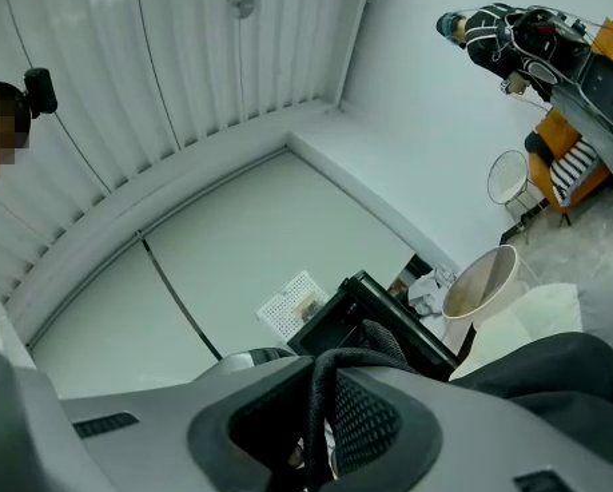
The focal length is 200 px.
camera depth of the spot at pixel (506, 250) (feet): 3.0
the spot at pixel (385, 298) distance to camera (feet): 3.7
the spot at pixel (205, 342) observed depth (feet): 4.0
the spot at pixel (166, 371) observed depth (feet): 3.6
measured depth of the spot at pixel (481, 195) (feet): 5.9
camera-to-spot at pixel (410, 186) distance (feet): 6.1
